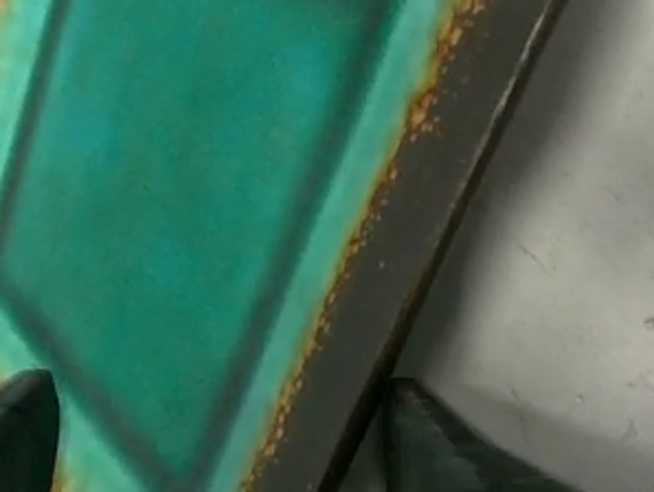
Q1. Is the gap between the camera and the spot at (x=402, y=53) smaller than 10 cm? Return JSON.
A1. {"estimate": false}

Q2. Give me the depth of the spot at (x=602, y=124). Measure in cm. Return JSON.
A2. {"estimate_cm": 14.0}

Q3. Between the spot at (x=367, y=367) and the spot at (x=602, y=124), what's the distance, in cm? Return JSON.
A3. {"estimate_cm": 5.3}

